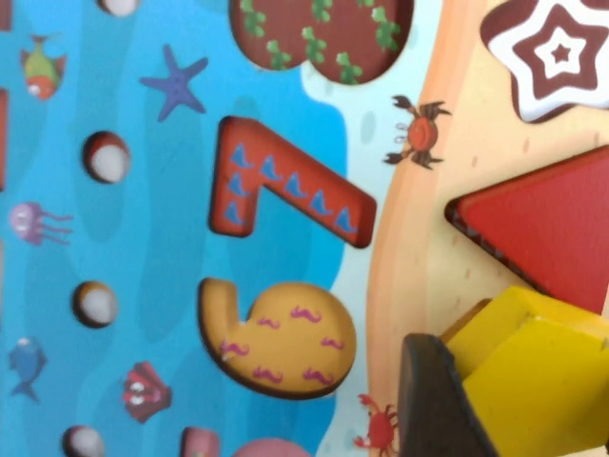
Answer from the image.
From the camera, how far is the surface at (303, 345) (cm)? A rough figure will do. Answer: 14 cm, roughly.
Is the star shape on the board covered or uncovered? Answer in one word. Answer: Uncovered
Camera-to-surface at (53, 221) range (cm)? A rough figure will do. Answer: 14 cm from the camera.
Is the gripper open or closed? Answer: The gripper looks closed on a block.
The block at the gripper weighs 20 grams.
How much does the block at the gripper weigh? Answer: 20 grams
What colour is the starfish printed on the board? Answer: Blue-purple
The red triangle seen at (542, 224) is it farther from camera than the surface at (123, 420)? Answer: no
Would you say the surface at (133, 128) sits under 5.7 cm away from the camera? Answer: no
